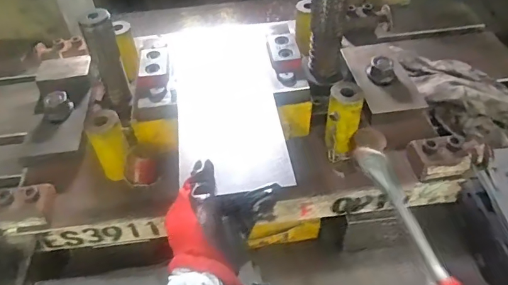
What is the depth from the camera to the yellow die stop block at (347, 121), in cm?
54.6
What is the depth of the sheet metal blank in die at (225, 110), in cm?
55.5
